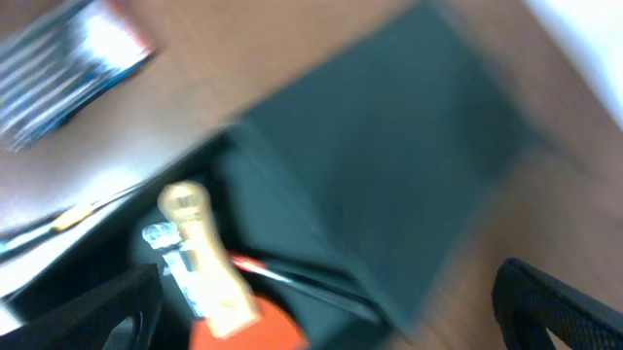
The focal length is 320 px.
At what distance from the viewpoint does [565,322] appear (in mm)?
65

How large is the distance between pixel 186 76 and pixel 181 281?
18.3cm

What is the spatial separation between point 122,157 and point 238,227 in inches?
4.79

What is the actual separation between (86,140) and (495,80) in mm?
398

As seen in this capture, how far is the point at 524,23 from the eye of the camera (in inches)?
12.85

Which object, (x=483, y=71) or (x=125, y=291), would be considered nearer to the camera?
(x=125, y=291)

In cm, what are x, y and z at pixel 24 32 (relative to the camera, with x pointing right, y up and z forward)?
(-24.6, 12.2, 27.1)

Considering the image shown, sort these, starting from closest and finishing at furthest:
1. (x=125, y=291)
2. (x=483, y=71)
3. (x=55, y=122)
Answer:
1. (x=125, y=291)
2. (x=55, y=122)
3. (x=483, y=71)

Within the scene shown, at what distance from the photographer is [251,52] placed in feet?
0.968

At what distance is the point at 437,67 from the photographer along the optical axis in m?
0.314

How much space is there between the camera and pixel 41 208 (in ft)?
0.895

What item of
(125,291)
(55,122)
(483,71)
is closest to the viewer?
(125,291)

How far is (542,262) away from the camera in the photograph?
0.329 m

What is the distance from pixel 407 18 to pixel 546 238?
0.270m

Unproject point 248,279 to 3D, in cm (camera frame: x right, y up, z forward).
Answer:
(-5.5, -9.8, 29.0)

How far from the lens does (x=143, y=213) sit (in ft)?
0.916

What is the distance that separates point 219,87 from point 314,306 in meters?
0.224

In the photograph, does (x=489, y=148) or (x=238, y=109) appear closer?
(x=238, y=109)

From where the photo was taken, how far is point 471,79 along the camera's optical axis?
318 millimetres

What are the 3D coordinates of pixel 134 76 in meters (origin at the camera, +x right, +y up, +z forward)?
(-0.157, 0.088, 0.283)

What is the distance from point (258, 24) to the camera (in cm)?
29.6

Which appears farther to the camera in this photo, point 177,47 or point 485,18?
point 485,18

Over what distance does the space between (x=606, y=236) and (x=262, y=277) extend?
0.368m
